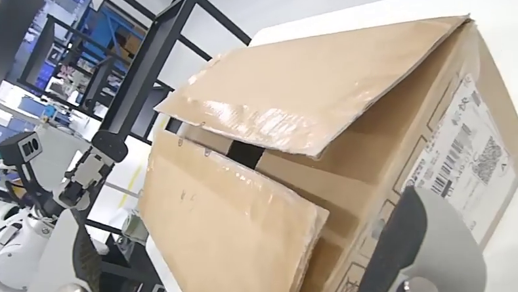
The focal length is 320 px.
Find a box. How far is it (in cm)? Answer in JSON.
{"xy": [266, 241], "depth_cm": 18.7}
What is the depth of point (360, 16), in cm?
47.4
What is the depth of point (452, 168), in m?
0.191
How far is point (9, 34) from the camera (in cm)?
73.8
